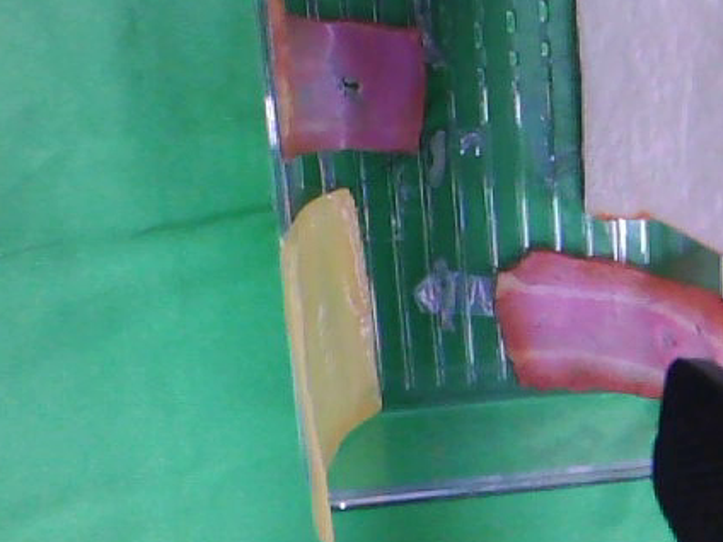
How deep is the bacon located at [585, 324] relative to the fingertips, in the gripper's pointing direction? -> I'd say 6.3 in.
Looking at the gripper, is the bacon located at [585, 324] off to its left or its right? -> Pretty sure it's right.
